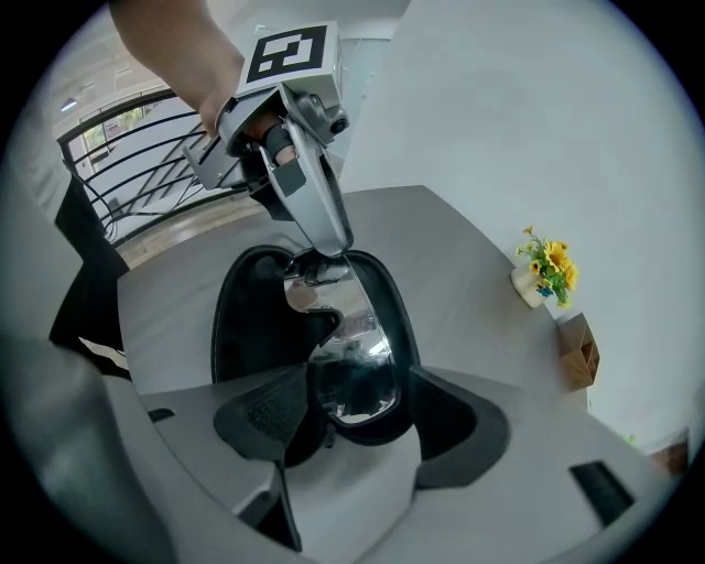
Please tell me whether the spot at pixel (x=455, y=236) or the spot at pixel (x=217, y=248) is farther from the camera. the spot at pixel (x=455, y=236)
Range to the spot at pixel (x=337, y=152)? 2.434 m
Which is at less depth: the spot at pixel (x=224, y=273) or the spot at pixel (x=360, y=196)? the spot at pixel (x=224, y=273)
Work out which of the spot at pixel (x=505, y=350) and the spot at pixel (x=424, y=340) is closer to the camera. the spot at pixel (x=424, y=340)
